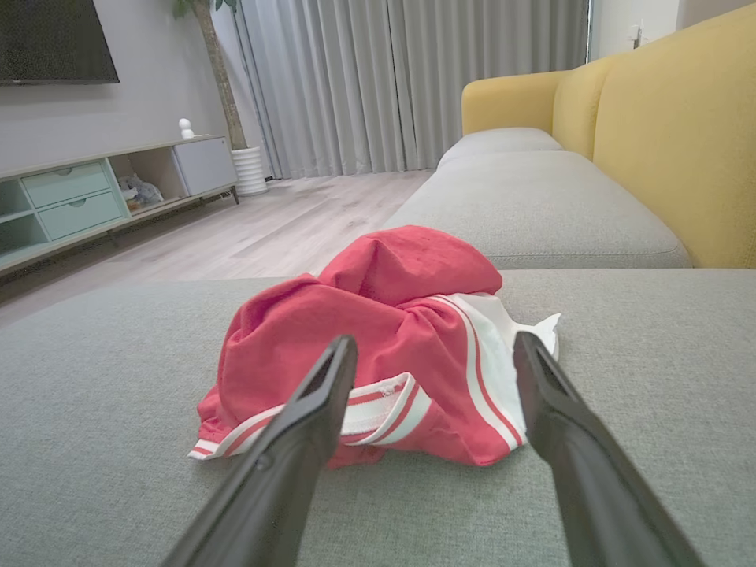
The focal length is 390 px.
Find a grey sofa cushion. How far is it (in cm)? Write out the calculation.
Position in the image: (528, 203)
Edge pixels: (397, 211), (645, 209)
Span in pixels = √((645 - 397)² + (211 - 209)²) = 248 px
Physical span ≈ 49.9 cm
Depth = focal length × physical span / span in pixels = 390 × 49.9 / 248 = 78.5 cm
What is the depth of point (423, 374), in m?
0.210
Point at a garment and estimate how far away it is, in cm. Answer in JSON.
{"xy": [402, 290], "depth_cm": 23.7}
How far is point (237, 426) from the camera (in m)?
0.196
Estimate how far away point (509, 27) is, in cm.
302.2
